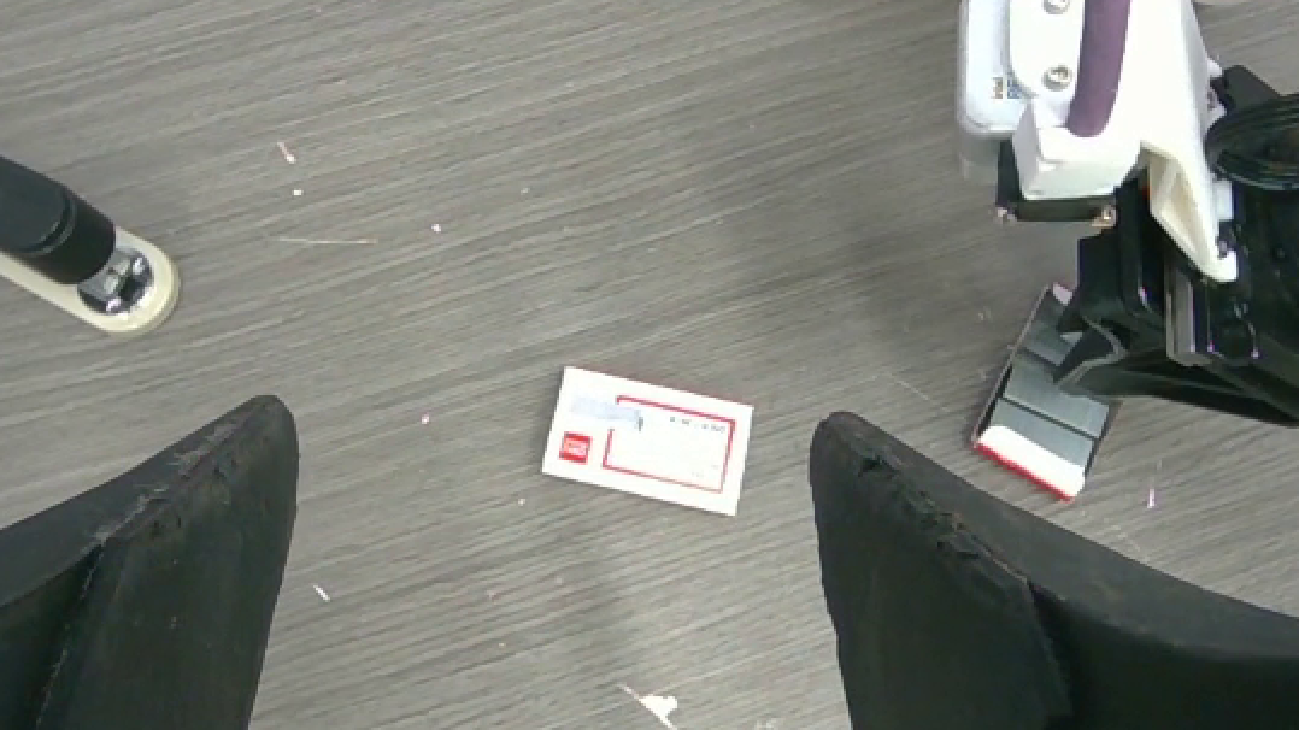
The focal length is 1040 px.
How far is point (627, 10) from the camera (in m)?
0.420
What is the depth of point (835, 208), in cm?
39.8
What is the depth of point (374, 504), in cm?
36.7
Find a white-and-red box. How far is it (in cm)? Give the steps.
Location: (644, 439)
Edge pixels: (552, 419), (742, 461)
Size in the image = sqrt((742 - 552)^2 + (461 - 419)^2) = 195 px
Real size ≈ 6.7 cm
Distance from the camera = focal length * real size / size in the image = 1040 * 6.7 / 195 = 35.7 cm
